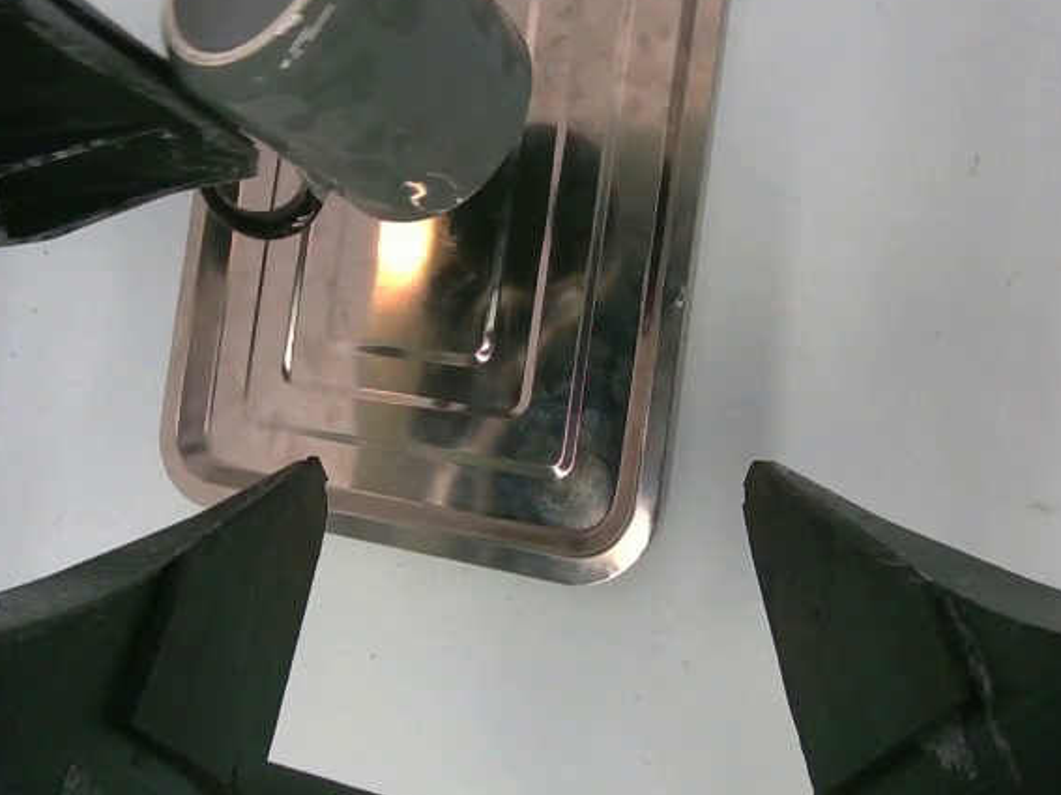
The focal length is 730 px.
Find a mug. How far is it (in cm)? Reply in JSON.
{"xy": [367, 58], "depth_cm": 19.6}
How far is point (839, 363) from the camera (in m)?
0.277
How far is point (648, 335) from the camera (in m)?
0.298
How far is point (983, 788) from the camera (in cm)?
7.3
